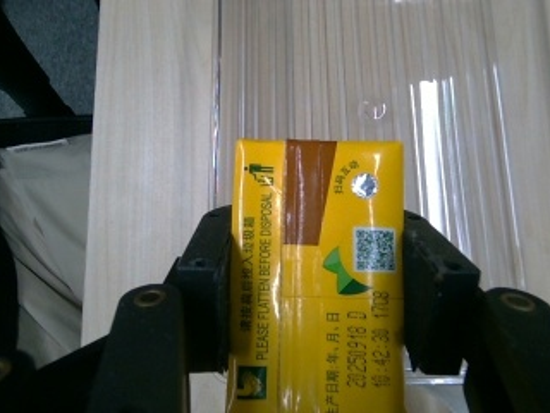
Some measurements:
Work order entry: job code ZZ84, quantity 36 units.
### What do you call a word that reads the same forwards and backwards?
A palindrome

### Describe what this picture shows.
A black robotic gripper holds a yellow carton with printed text and a QR code above a clear ridged plastic tray on a light wood surface.

### For this image, determine the depth of pixel x=334, y=257. (in centimetres)
7.1 cm

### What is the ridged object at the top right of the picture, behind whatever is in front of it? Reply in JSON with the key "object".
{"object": "clear plastic tray"}

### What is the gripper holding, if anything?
The gripper is holding a yellow drink carton.

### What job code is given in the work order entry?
The job code is ZZ84.

